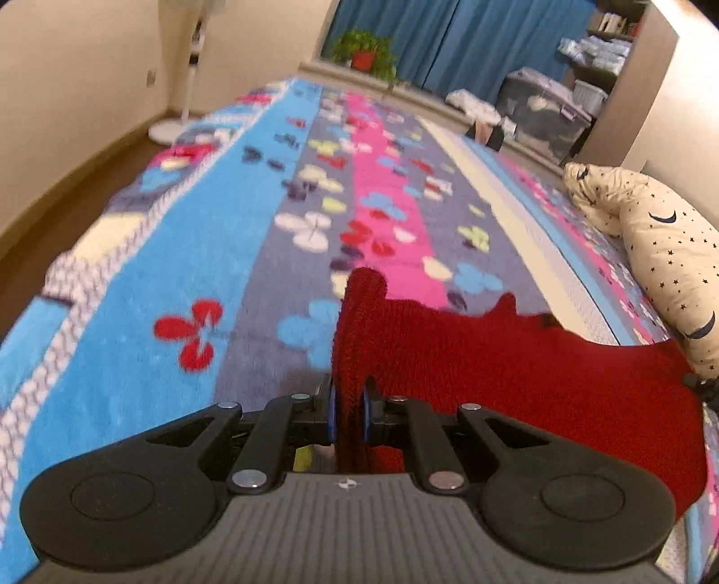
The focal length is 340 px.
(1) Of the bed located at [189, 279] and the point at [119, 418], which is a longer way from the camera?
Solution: The bed located at [189, 279]
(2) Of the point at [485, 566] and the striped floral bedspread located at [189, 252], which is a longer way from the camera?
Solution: The striped floral bedspread located at [189, 252]
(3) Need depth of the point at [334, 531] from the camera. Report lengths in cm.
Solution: 4.6 cm
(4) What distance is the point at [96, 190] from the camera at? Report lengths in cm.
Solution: 103.9 cm
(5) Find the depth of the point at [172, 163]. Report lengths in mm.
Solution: 387 mm
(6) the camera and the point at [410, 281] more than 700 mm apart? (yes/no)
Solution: No
